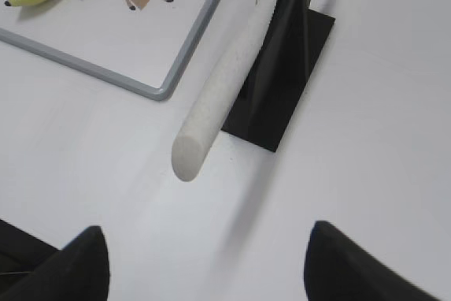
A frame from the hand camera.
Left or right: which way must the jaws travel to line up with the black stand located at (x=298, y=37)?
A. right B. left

A.

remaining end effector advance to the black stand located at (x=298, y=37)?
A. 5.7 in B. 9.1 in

B.

